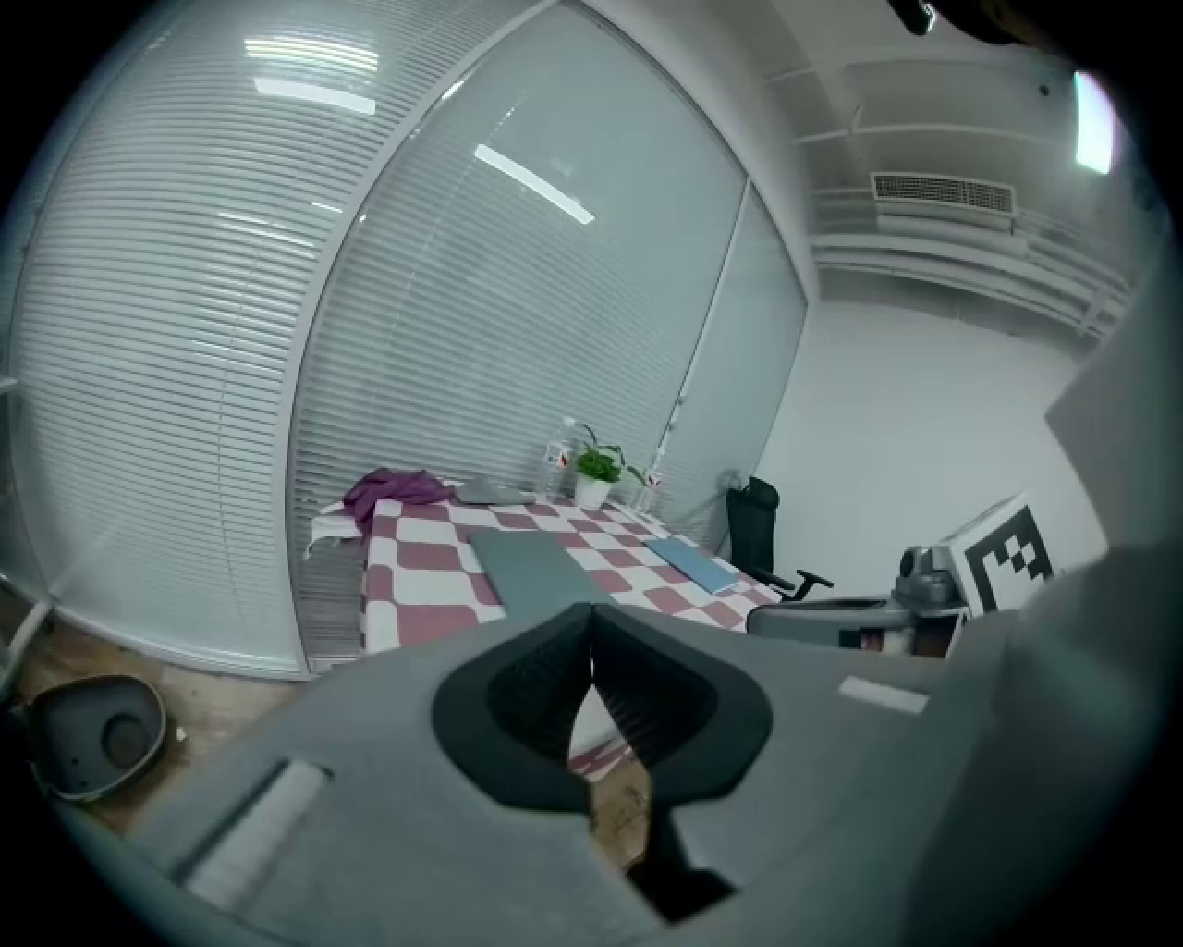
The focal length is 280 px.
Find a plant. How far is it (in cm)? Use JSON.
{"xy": [601, 461], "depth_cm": 78.6}
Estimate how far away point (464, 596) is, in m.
0.303
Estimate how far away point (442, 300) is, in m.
0.515
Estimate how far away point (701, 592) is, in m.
0.515
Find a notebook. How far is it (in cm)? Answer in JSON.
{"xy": [684, 557], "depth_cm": 66.3}
